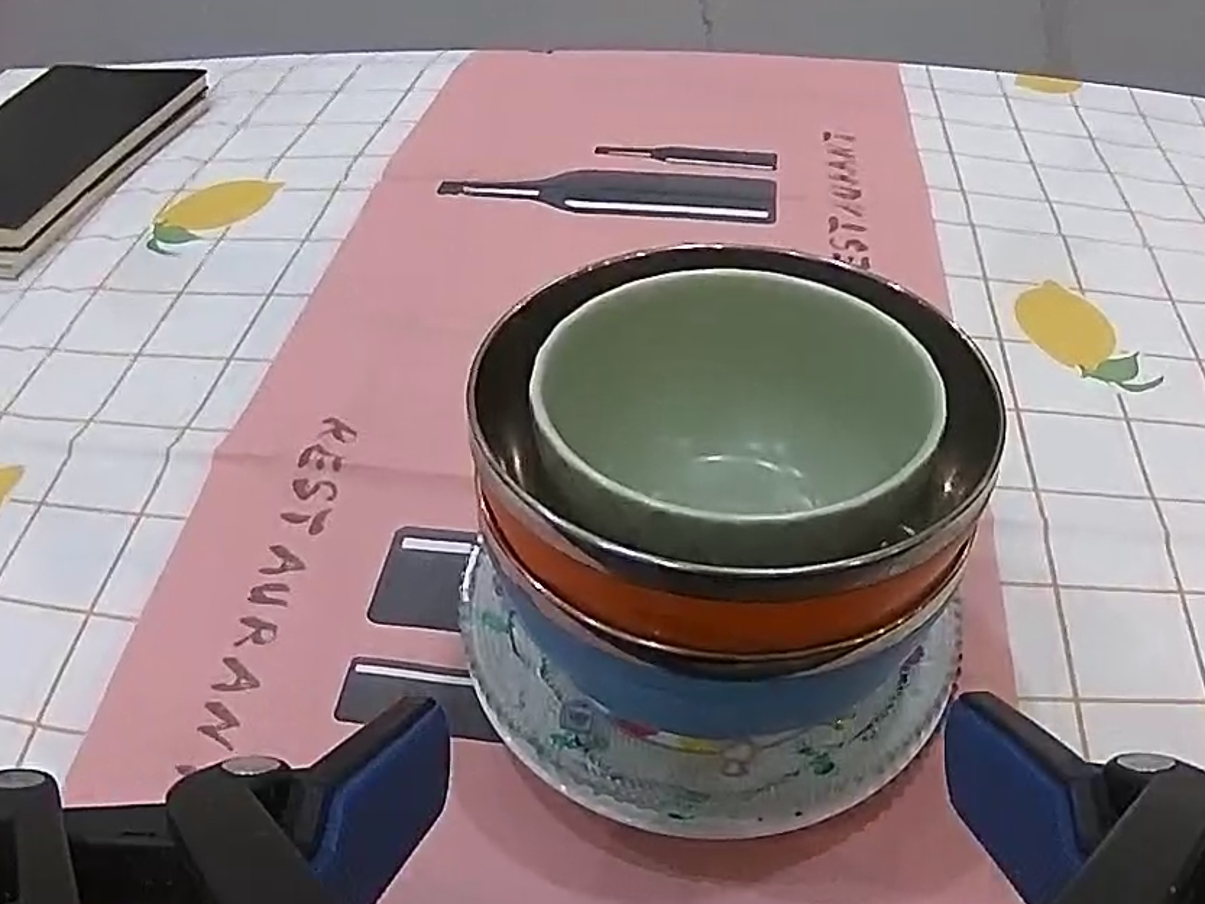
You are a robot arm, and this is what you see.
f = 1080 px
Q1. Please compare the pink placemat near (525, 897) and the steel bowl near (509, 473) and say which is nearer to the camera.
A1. the steel bowl

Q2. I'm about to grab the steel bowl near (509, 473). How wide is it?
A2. about 12.8 cm

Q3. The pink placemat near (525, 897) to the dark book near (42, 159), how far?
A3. about 54.6 cm

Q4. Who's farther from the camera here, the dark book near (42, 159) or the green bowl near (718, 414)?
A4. the dark book

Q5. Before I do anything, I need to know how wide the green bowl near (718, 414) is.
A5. about 9.9 cm

